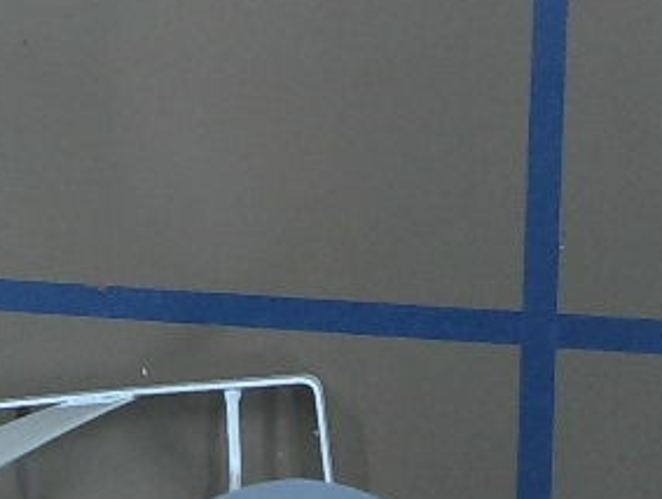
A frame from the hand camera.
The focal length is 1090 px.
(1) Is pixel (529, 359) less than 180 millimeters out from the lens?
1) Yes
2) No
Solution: 2) No
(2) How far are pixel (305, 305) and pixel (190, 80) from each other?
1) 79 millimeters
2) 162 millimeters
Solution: 1) 79 millimeters
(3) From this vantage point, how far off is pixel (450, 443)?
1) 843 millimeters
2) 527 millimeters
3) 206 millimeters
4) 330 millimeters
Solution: 4) 330 millimeters
